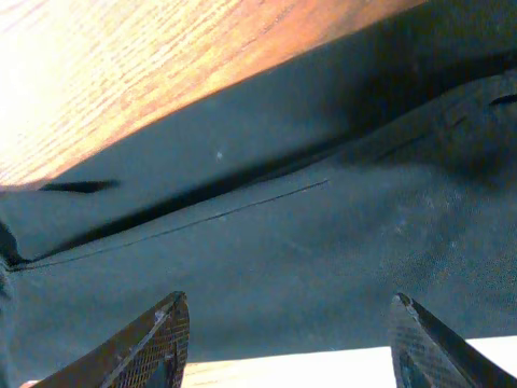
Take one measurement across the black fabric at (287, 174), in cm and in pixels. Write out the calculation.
True span ≈ 17.7 cm
Edge pixels: (278, 67), (304, 350)
Span in the image = √((304 - 278)² + (350 - 67)²) = 284 px
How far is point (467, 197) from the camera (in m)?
0.180
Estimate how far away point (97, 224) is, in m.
0.280
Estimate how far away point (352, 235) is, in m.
0.203
